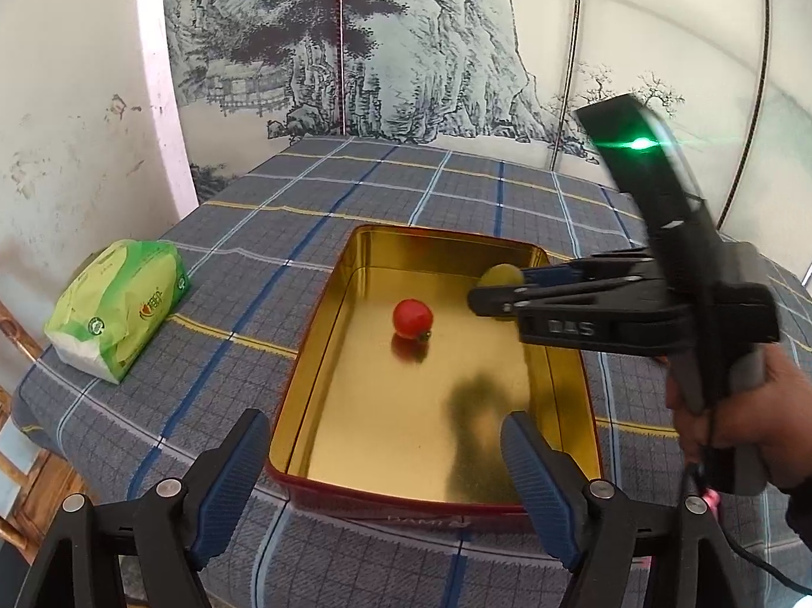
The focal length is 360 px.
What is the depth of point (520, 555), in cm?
16.4
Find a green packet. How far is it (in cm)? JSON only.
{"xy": [115, 304], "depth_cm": 23.8}
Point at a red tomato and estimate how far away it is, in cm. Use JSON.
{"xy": [413, 318], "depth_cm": 27.0}
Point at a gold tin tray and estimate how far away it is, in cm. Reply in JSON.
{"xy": [370, 424], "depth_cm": 23.3}
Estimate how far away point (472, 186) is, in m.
0.52
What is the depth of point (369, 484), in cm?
20.2
